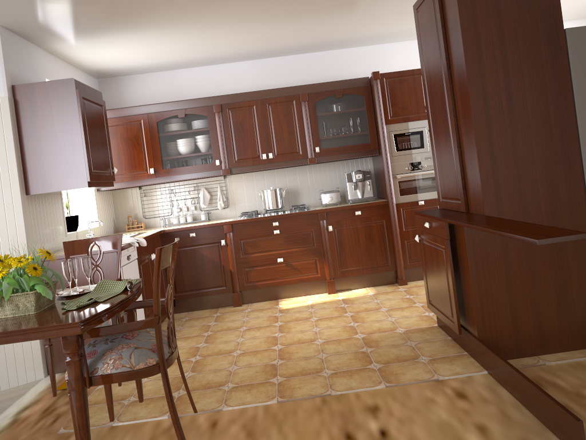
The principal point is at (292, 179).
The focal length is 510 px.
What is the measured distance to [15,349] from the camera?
340cm

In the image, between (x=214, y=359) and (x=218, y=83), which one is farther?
(x=218, y=83)

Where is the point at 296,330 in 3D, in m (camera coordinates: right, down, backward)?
(0.02, 1.13, -3.78)

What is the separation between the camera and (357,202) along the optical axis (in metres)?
4.97

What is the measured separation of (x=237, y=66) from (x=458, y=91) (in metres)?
3.02

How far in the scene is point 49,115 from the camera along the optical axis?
3560 mm

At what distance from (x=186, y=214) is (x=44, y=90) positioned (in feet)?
7.11

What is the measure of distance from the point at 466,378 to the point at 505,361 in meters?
0.29

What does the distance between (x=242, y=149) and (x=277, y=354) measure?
2.20 m

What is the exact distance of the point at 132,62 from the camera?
487 centimetres

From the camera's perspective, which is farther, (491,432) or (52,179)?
(52,179)

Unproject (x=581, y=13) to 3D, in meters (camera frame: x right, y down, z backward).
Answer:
(2.99, -1.72, -5.24)

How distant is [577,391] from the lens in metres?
2.33

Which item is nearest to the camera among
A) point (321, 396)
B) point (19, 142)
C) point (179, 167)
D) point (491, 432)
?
point (491, 432)

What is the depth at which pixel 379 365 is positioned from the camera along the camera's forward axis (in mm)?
2905

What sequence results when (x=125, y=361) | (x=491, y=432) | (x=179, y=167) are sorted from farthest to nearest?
(x=179, y=167), (x=491, y=432), (x=125, y=361)

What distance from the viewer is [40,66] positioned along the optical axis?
4060mm

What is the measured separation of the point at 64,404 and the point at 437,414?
83.2 inches

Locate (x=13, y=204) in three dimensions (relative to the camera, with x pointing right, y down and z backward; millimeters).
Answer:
(-1907, 169, -3451)

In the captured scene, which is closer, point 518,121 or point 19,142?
point 518,121

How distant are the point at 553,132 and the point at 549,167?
192 mm

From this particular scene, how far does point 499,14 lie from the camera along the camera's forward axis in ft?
9.04

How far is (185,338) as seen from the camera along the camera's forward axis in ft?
13.0
